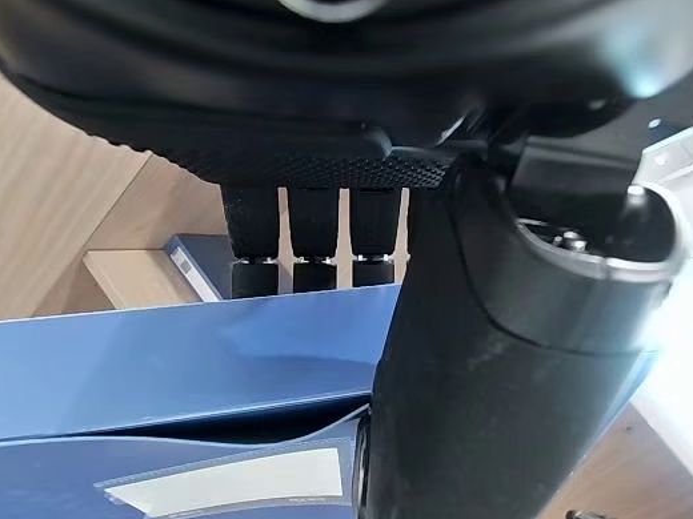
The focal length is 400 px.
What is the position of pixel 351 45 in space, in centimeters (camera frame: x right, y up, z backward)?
(0.1, 2.7, -5.1)

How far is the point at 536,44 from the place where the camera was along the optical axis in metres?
0.049

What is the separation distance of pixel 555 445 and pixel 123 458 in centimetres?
11.4

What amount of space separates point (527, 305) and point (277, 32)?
0.052 meters

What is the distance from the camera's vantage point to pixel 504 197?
0.062 metres

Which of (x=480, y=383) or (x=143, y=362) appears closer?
(x=480, y=383)

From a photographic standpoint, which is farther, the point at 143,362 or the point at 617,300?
the point at 143,362

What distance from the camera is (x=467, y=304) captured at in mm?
68

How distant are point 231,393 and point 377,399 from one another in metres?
0.044

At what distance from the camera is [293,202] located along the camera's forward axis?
0.142 meters

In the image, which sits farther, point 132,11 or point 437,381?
point 437,381

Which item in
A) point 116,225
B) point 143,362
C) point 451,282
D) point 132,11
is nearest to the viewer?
point 132,11

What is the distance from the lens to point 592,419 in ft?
0.234

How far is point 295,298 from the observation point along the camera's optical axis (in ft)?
0.443

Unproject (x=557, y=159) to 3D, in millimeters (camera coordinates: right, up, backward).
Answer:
(32, 15, -60)

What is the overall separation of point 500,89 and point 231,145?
43 mm

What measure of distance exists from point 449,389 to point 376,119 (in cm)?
5.1

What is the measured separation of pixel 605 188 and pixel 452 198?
0.023 meters

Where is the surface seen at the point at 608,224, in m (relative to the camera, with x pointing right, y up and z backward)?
(0.043, 0.006, -0.065)

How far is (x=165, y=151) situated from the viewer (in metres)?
0.075

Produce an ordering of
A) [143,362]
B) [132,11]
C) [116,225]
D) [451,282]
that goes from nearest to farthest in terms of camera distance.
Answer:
1. [132,11]
2. [451,282]
3. [143,362]
4. [116,225]

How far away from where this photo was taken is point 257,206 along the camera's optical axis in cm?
13.5

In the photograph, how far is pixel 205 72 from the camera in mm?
55
